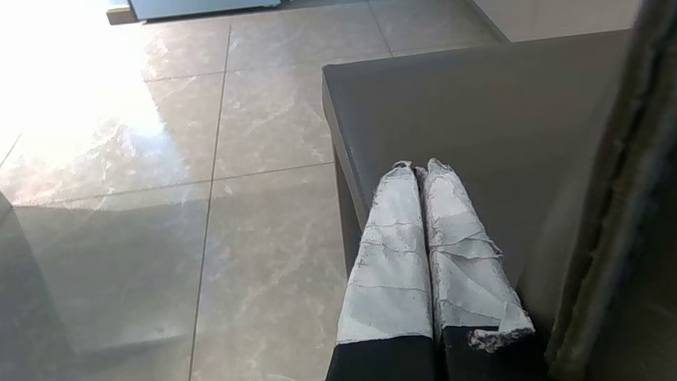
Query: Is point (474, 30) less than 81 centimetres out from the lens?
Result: no
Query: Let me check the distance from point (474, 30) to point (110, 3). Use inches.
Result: Close to 55.6 inches.
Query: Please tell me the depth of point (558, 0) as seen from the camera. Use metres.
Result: It's 0.982 metres away.
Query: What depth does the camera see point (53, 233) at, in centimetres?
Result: About 105.3 centimetres.
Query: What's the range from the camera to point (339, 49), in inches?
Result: About 60.2 inches.
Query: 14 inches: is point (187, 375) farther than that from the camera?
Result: yes
